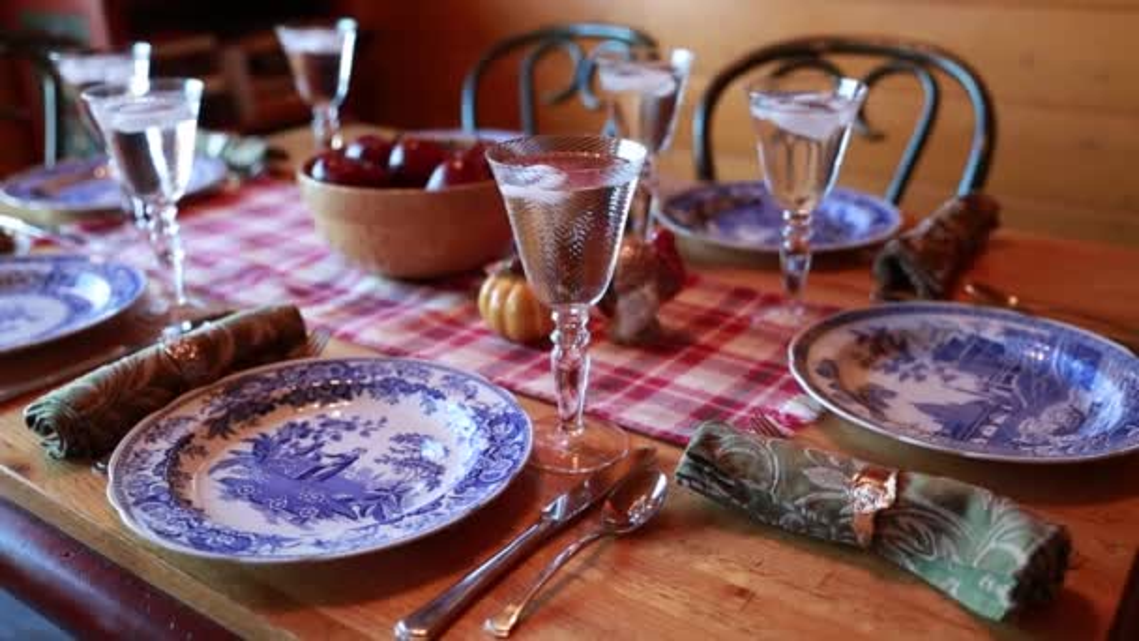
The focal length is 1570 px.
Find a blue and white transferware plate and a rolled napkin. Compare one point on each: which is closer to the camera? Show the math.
Blue and white transferware plate: pixel (317, 460), depth: about 98.8 cm
Rolled napkin: pixel (887, 516), depth: about 88.3 cm
Depths: 88.3 < 98.8
Answer: rolled napkin
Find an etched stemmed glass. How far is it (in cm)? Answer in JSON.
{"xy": [570, 267], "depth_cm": 95.7}
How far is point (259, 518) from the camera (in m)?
0.922
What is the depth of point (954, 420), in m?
1.030
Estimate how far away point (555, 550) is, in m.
0.906
